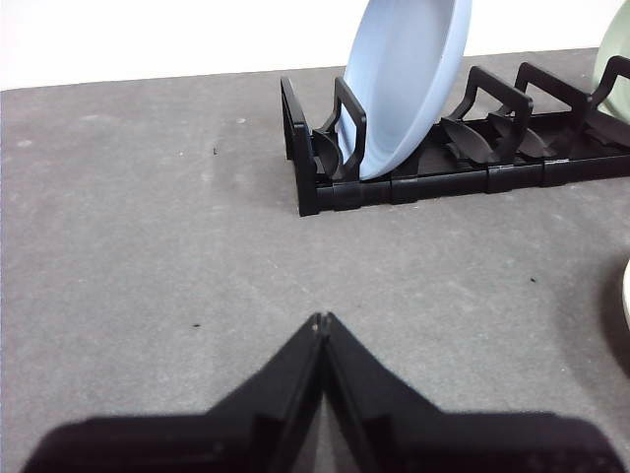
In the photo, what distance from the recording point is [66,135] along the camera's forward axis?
1.643 feet

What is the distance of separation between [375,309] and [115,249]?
0.20 meters

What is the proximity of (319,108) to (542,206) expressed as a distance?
11.45 inches

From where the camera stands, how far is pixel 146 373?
0.24 metres

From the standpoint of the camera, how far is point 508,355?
9.80 inches

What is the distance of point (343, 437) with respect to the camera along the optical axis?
0.09m

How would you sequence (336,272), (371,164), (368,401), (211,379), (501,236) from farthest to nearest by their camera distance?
(371,164) → (501,236) → (336,272) → (211,379) → (368,401)

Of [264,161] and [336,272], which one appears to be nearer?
[336,272]

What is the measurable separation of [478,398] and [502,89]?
0.28 meters

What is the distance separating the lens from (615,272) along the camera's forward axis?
0.988 feet

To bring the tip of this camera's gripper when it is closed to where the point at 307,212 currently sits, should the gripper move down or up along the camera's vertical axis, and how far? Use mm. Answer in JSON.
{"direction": "up", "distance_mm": 47}

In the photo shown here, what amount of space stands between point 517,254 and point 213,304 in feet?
0.70

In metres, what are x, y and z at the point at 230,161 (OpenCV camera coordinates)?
(-0.091, -0.075, 0.444)

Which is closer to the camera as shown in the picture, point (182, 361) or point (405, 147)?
point (182, 361)

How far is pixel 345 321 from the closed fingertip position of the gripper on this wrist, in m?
0.14

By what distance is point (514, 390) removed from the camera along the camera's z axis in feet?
0.76

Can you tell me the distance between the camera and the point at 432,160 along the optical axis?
429mm

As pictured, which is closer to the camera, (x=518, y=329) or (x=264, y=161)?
(x=518, y=329)

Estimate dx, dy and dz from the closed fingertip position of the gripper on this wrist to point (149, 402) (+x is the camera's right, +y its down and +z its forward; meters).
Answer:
(-0.089, 0.058, 0.097)

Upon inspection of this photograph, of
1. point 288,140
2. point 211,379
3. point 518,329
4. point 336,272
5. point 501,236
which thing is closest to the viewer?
point 211,379

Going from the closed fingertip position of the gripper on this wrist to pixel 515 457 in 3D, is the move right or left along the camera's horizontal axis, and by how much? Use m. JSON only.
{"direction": "right", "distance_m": 0.022}

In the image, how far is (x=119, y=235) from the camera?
0.35 metres

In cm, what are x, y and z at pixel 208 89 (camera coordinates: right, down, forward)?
(-15.7, -20.3, 61.6)

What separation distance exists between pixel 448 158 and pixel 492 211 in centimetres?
8.9

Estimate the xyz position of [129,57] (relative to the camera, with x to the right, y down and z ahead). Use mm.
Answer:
(-279, -259, 649)

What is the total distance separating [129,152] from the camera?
0.46m

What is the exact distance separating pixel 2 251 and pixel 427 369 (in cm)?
31.4
